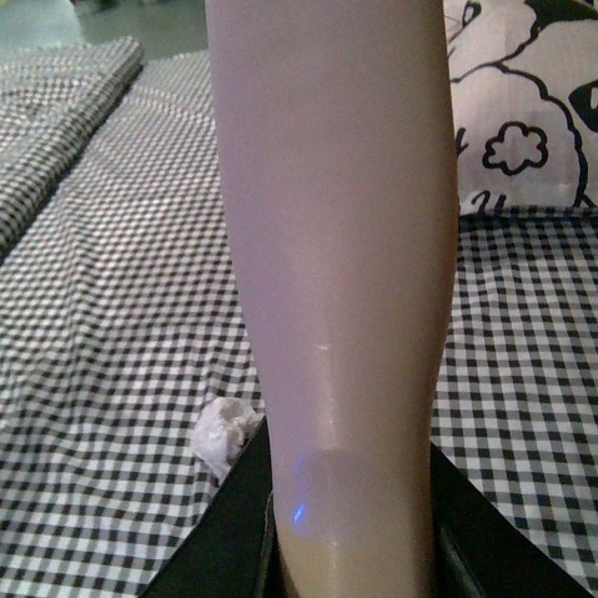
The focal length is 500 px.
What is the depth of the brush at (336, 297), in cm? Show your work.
True size ≈ 3.3 cm
Endpoints: (243, 305), (452, 288)
Size in the image = √((452 − 243)² + (305 − 288)²) = 210 px
Distance = focal length × true size / size in the image = 500 × 3.3 / 210 = 7.9 cm
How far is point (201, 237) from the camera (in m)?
0.78
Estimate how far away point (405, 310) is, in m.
0.07
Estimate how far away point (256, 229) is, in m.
0.08
